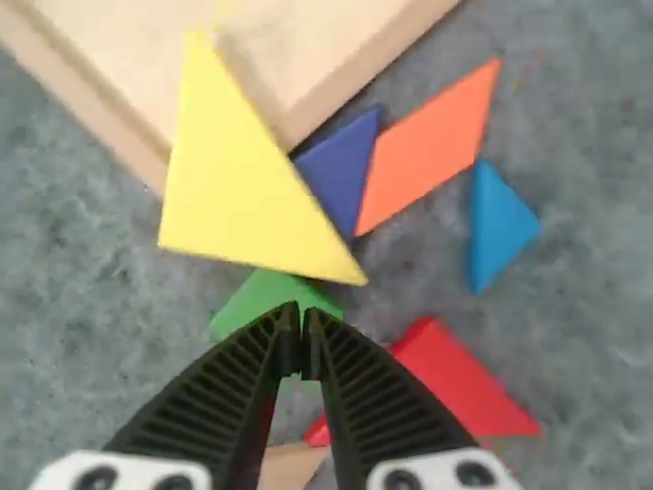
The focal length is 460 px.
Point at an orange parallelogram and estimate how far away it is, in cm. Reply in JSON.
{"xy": [429, 144], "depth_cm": 15.5}
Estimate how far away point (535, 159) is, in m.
0.17
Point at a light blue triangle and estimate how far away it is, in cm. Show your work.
Pixel: (495, 224)
Endpoints: (471, 225), (539, 229)
Apparent size = √((539 - 471)² + (229 - 225)²) = 68 px
Physical size ≈ 2.5 cm
Depth = focal length · physical size / apparent size = 460 · 2.5 / 68 = 16.9 cm
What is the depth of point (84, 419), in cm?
17.4
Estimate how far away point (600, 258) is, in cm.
18.0
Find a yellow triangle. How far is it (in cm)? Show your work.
Pixel: (240, 194)
Endpoints: (158, 239), (286, 154)
Apparent size = √((286 - 158)² + (239 - 154)²) = 154 px
Physical size ≈ 4.6 cm
Depth = focal length · physical size / apparent size = 460 · 4.6 / 154 = 13.7 cm
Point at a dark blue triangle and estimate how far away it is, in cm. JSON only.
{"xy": [342, 167], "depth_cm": 15.4}
